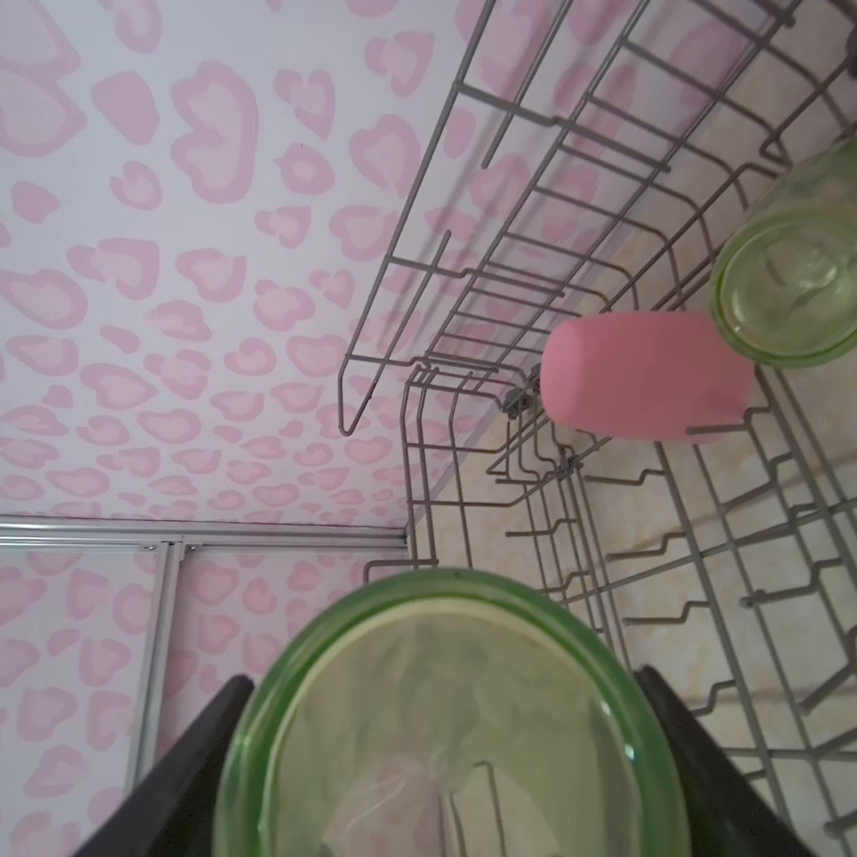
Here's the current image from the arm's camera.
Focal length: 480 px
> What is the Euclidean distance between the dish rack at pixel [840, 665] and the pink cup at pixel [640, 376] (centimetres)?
Around 19.5 cm.
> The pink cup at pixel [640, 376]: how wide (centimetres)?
Around 7.2 cm.
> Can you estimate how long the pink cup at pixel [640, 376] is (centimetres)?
Around 12.2 cm.
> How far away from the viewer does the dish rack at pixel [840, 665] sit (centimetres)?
Around 27.6 cm.
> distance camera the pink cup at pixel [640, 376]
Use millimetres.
Around 272 mm.
